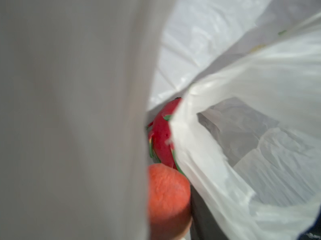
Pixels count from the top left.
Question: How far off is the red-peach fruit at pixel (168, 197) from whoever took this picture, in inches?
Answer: The camera is 3.2 inches from the red-peach fruit at pixel (168, 197).

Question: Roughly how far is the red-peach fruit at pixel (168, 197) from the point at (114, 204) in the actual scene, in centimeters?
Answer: Estimated: 7.7 centimeters.

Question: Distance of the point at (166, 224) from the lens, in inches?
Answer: Roughly 3.1 inches.

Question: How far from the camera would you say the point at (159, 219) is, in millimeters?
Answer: It's 79 millimeters away.

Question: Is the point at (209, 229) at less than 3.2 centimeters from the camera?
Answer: No.

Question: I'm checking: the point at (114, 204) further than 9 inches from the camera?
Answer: No.

